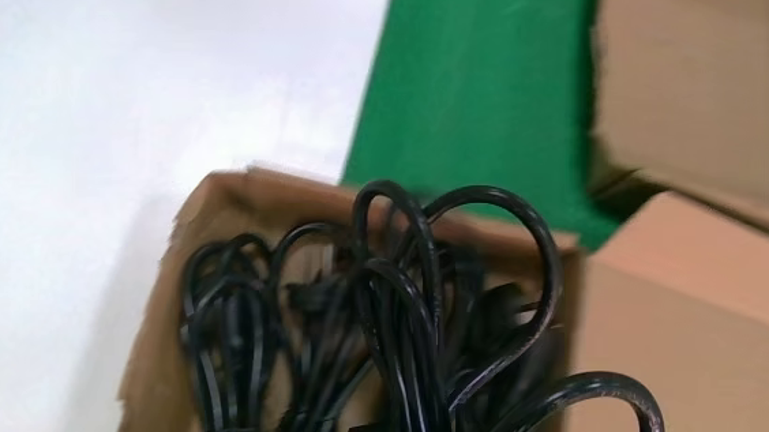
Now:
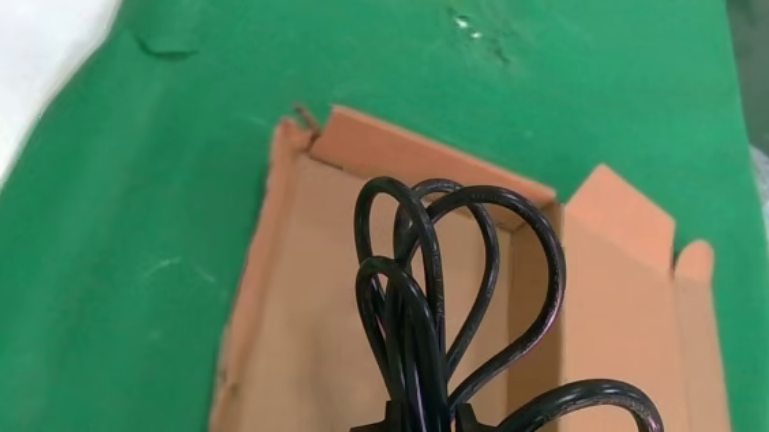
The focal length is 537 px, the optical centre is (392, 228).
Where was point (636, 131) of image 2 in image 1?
out of view
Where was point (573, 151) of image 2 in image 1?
out of view
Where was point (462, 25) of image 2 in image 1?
out of view
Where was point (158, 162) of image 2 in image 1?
out of view
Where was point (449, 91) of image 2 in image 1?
out of view
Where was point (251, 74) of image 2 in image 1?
out of view
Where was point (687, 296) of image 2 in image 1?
out of view
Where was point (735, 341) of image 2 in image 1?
out of view
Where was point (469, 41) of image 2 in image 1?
out of view
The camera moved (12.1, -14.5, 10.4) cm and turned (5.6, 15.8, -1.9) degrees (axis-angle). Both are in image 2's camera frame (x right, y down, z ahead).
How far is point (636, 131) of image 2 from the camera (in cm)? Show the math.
In image 1: out of view, so can't triangulate
Depth by eye ≈ 54.3 cm
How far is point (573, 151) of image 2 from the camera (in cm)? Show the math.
In image 1: out of view, so can't triangulate
Depth by eye ≈ 49.1 cm
